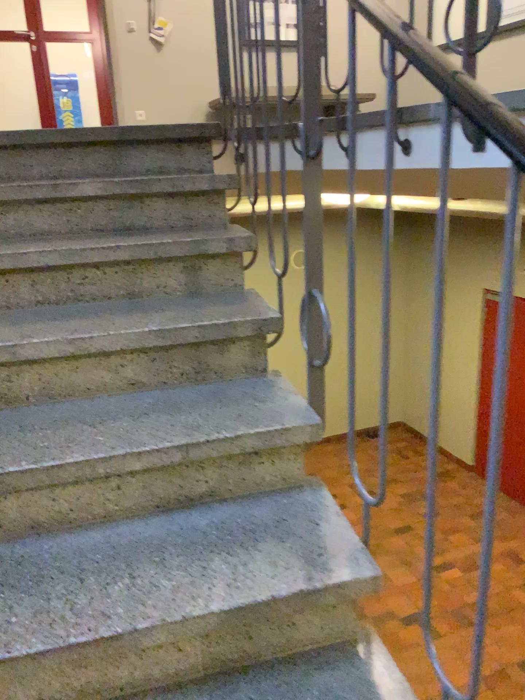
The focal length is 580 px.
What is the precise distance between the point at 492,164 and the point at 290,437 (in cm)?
103

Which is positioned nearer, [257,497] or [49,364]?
[257,497]

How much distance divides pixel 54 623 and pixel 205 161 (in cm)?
161

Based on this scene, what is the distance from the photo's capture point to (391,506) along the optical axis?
1098 mm

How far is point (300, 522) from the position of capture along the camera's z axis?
1187 millimetres

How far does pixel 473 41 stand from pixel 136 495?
54.1 inches

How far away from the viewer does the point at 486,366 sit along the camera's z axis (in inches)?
27.7

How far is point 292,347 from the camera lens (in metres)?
1.56

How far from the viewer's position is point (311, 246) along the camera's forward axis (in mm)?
1248

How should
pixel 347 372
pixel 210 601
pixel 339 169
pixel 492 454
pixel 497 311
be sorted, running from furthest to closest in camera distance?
1. pixel 339 169
2. pixel 347 372
3. pixel 210 601
4. pixel 492 454
5. pixel 497 311

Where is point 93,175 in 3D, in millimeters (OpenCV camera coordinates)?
(-580, -576, 2004)

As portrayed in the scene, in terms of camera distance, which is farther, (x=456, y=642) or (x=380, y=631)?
(x=380, y=631)

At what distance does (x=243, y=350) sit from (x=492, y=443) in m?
0.87

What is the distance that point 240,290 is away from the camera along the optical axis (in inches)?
68.1

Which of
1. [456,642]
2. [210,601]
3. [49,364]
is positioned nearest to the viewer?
[456,642]

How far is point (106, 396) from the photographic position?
144 cm

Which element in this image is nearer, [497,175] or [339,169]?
[497,175]

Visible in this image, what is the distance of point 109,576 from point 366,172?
1.56 meters

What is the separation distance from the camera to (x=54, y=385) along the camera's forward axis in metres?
1.43

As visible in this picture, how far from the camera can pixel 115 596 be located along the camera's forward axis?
1.00 meters

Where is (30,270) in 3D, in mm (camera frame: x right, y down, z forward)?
(-654, -203, 1646)

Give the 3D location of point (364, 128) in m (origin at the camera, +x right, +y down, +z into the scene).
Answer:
(0.35, -0.73, 1.98)

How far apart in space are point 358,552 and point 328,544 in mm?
58
